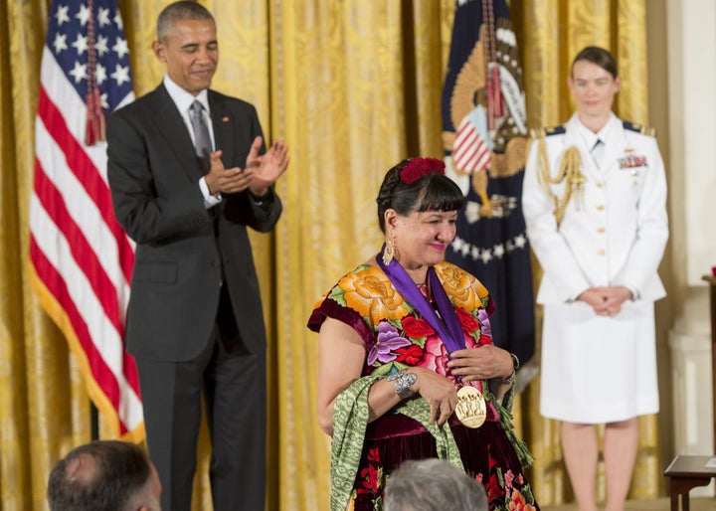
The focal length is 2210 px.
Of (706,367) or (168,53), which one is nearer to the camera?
(168,53)

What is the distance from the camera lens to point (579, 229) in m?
9.79

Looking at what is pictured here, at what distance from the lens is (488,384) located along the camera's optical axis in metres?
5.91

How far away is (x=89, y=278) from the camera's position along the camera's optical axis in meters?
9.95

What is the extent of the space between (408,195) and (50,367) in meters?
5.06

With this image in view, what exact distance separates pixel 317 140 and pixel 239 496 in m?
2.32

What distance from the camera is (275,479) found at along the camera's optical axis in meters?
11.1

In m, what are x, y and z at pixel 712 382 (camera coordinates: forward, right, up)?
(10.80, 1.73, -0.62)

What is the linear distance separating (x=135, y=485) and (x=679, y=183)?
749 centimetres

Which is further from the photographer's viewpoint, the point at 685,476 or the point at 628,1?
the point at 628,1

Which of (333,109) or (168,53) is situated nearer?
(168,53)

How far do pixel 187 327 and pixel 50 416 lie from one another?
2260 millimetres

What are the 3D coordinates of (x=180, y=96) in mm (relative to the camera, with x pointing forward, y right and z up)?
(8633, -694, 620)

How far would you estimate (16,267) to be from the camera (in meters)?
10.5

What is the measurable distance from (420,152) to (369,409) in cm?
576

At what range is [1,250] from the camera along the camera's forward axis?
10305mm

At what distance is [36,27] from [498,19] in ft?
7.12

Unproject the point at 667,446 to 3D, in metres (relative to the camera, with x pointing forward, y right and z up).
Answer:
(11.59, 1.63, -1.00)

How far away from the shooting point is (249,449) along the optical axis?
891cm

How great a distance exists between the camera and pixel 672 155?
37.0ft

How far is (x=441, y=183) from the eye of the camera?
5.64 m
